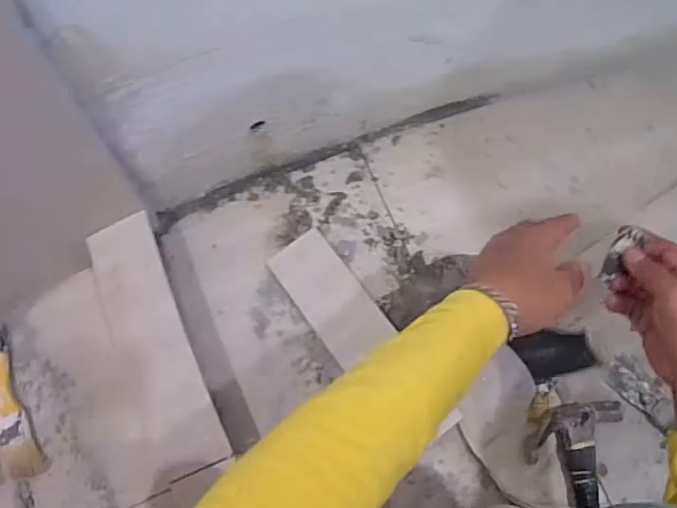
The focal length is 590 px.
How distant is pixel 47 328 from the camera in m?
0.675

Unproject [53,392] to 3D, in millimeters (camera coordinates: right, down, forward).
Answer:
(-358, 151, 651)

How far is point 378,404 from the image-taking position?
32.0 cm

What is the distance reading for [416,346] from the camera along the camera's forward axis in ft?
1.140

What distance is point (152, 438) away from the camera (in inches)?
23.39

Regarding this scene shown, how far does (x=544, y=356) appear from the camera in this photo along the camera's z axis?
58.2cm

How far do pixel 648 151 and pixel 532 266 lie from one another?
48.5 centimetres

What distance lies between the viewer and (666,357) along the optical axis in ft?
1.294

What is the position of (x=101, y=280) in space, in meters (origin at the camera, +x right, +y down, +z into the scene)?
(-0.262, 0.021, 0.610)

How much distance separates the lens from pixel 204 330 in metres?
0.687

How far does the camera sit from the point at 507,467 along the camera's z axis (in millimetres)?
618

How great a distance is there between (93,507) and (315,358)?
328mm

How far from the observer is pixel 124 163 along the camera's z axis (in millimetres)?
563

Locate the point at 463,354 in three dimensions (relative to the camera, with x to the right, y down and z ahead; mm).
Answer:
(76, 61, 349)
